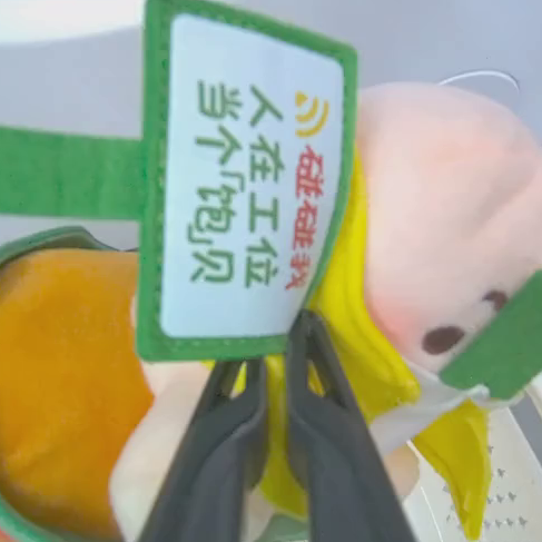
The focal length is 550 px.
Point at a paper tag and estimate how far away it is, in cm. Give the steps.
Location: (247, 128)
Endpoints: (242, 358), (252, 14)
Size in pixels = √((252 - 242)² + (358 - 14)²) = 344 px
Actual size ≈ 5.2 cm
Depth = focal length × actual size / size in pixels = 550 × 5.2 / 344 = 8.3 cm
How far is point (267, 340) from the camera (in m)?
0.090
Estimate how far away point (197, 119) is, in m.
0.077
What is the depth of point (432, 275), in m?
0.100
